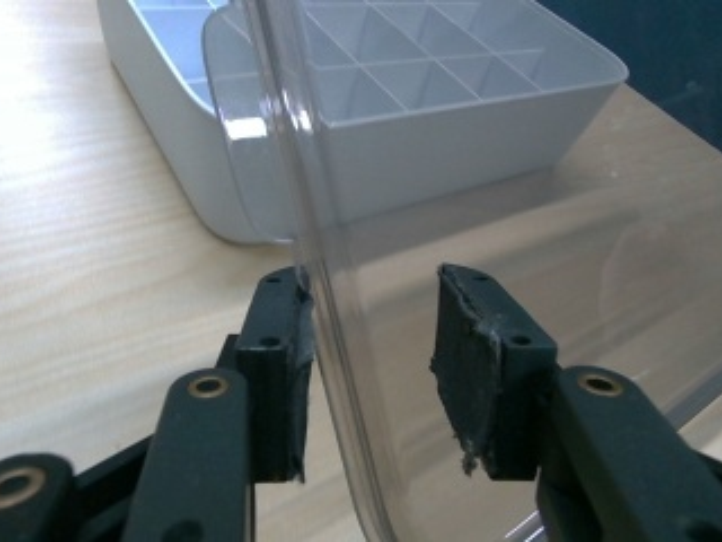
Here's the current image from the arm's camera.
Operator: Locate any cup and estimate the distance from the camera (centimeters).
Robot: I don't see the cup anywhere in the frame.
Operator: I want to know how far the point at [120, 186] is from the camera.
Robot: Around 26.1 centimetres.
Operator: What distance is the point at [583, 382] from the camera at?
Robot: Around 7.1 centimetres.
Operator: Any box in view? Return a boolean.
Robot: True
